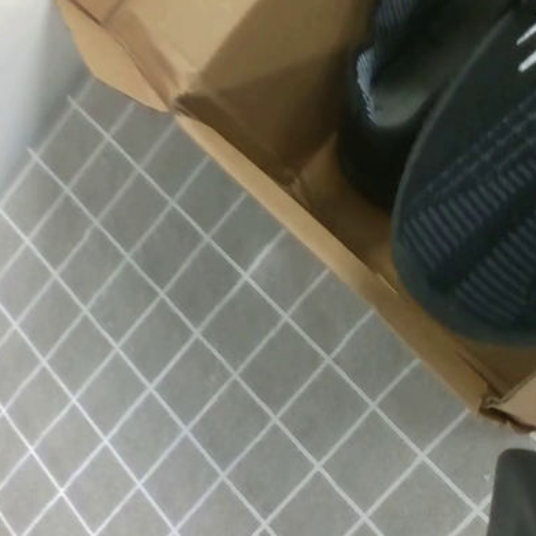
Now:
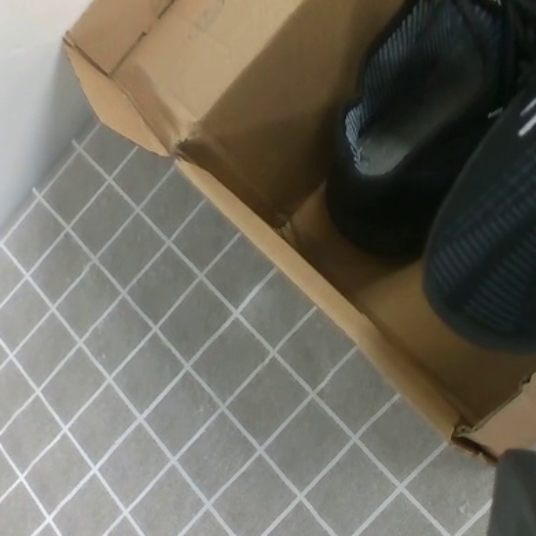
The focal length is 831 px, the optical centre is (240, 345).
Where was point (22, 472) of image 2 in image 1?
[32, 444]
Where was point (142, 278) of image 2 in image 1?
[146, 241]
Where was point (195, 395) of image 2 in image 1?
[206, 362]
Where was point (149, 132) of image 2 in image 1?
[146, 85]
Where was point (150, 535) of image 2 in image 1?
[165, 507]
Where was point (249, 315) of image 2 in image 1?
[259, 278]
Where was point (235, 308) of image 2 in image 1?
[244, 271]
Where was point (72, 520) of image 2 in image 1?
[84, 492]
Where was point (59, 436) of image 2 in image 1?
[68, 407]
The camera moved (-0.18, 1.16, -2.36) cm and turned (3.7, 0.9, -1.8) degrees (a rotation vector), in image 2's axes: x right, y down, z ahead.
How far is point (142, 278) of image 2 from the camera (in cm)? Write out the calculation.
Same point in image 1: (146, 241)
Lens distortion: small
Without the rotation = (146, 241) rotated by (-3.7, -0.9, 1.8) degrees = (136, 292)
Shift in y = 292 − 278 = 14 px
Pixels from centre = 292 − 345 = -53 px
Depth = (focal length × move down − pixels from centre × move ahead) / shift = (831 × 1.16 − (-53) × (-2.36)) / 14 = (963.96 − 125.08) / 14 = 838.88 / 14 = 59.9 cm
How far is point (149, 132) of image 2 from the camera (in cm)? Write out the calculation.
Same point in image 1: (146, 85)
Lens distortion: small
Without the rotation = (146, 85) rotated by (-3.7, -0.9, 1.8) degrees = (142, 139)
Shift in x = 142 − 149 = -7 px, too small to triangulate
Depth by eye ≈ 47.4 cm
